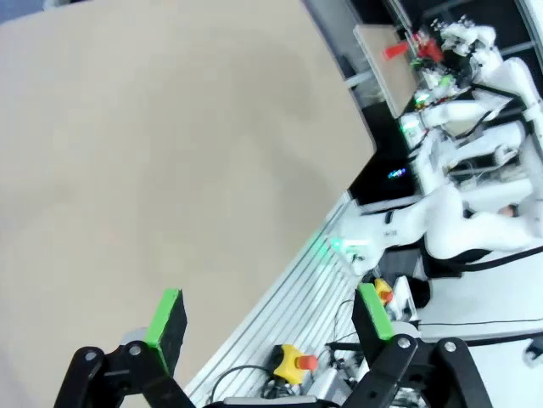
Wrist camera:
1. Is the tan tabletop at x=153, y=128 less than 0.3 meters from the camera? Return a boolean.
False
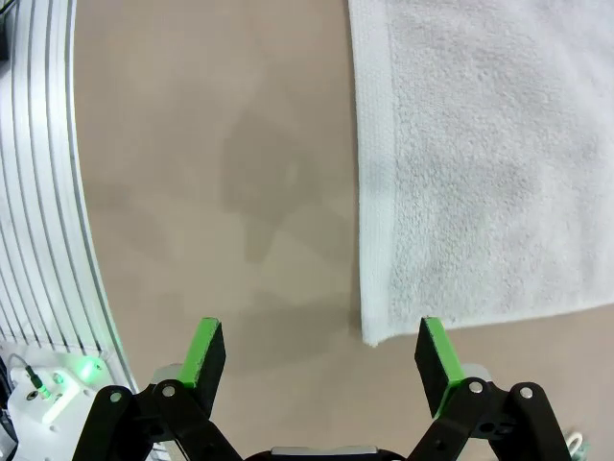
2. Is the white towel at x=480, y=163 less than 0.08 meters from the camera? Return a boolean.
False
